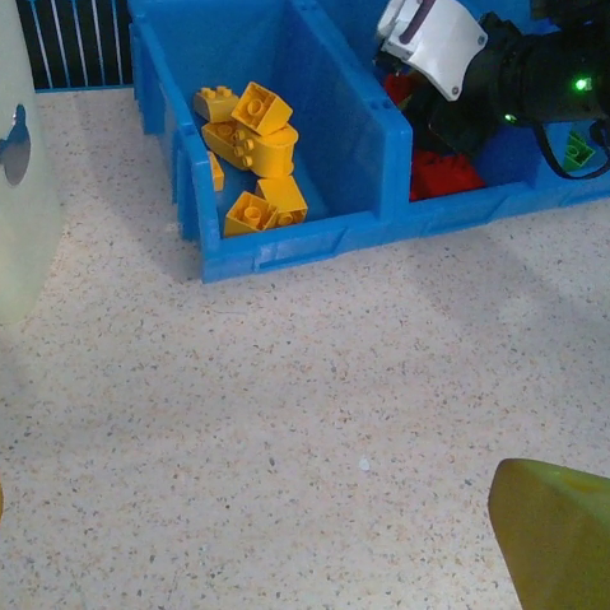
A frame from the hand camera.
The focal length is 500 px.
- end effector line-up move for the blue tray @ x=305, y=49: Right: 51 millimetres; up: 75 millimetres.
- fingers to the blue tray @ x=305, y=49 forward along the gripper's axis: 415 millimetres.
